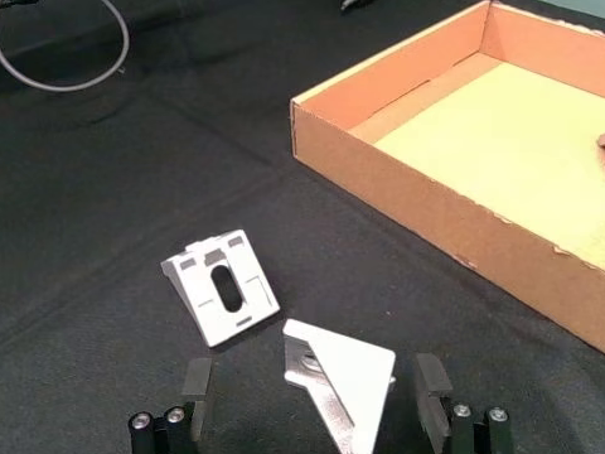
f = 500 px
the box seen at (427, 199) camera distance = 23.6 centimeters
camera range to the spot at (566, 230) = 25.6 centimeters
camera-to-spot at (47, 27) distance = 43.4 centimeters
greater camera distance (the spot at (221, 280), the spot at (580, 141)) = the spot at (580, 141)
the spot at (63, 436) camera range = 18.6 centimeters
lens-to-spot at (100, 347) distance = 21.2 centimeters
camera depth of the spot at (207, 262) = 20.9 centimeters
